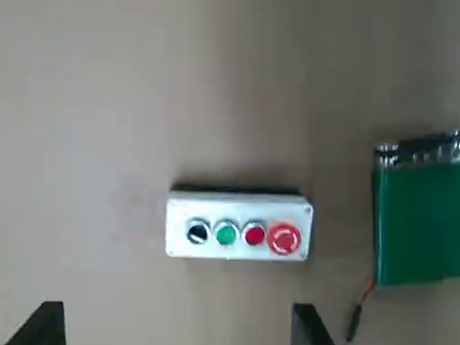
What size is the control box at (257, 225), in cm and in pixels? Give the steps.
Actual size ~ 16.9 cm
Edge pixels: (167, 220), (311, 228)
Apparent size = sqrt((311 - 167)**2 + (228 - 220)**2) = 144 px
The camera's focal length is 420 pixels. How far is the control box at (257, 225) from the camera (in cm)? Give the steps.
Depth = focal length * actual size / apparent size = 420 * 16.9 / 144 = 49.3 cm
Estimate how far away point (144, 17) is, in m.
0.488
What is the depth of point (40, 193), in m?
0.540
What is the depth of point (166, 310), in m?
0.590
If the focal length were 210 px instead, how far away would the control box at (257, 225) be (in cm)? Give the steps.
Depth = focal length * actual size / apparent size = 210 * 16.9 / 144 = 24.6 cm
